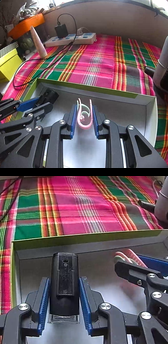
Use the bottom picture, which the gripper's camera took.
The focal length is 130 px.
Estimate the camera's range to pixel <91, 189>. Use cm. 25.4
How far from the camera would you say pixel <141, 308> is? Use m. 0.145
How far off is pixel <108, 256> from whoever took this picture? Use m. 0.170
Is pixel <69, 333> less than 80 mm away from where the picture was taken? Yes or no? No.
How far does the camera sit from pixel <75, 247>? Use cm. 14.8
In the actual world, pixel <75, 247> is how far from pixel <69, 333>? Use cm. 9.1
